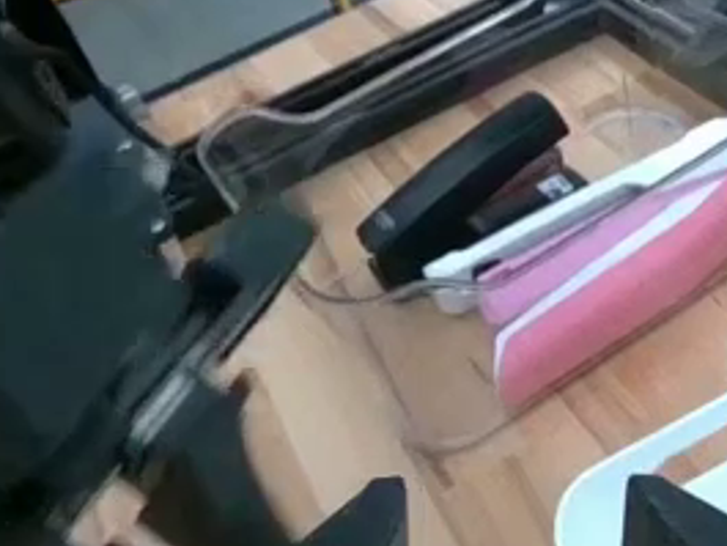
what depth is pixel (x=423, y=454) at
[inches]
15in.

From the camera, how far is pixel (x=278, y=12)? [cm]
280cm.

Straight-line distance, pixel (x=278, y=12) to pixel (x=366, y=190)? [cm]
239cm.

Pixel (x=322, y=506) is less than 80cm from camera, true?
Yes.

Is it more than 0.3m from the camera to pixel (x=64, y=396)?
No.

